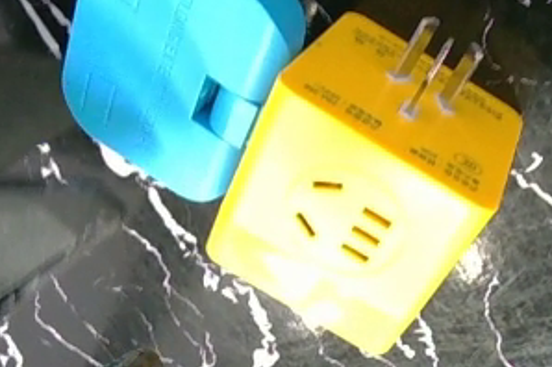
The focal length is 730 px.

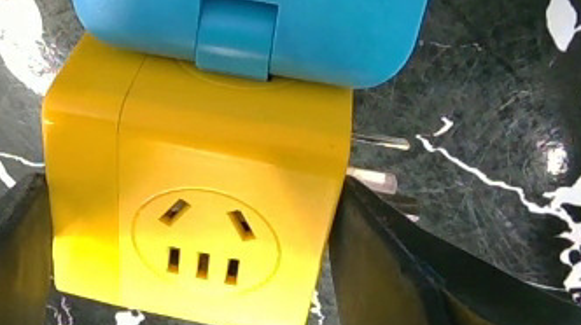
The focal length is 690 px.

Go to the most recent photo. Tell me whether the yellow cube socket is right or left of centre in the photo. left
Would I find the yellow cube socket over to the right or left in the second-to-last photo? right
